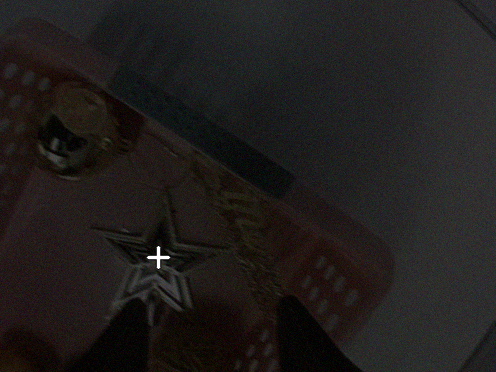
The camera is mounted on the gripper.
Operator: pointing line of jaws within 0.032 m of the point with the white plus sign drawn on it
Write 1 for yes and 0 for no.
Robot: 0
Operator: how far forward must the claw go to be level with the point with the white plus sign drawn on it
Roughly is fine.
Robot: 0.08 m.
